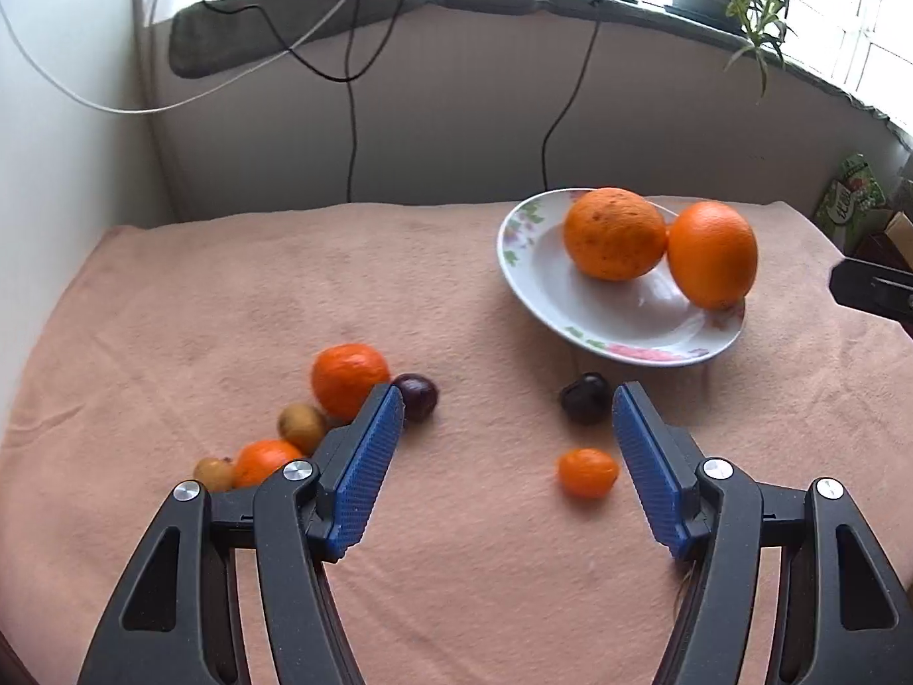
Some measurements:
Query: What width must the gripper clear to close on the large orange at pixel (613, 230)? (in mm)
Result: 68
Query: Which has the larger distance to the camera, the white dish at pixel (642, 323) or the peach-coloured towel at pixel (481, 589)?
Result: white dish
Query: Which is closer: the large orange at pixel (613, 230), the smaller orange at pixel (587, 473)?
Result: smaller orange
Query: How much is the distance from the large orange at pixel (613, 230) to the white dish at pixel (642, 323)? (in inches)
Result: 2.5
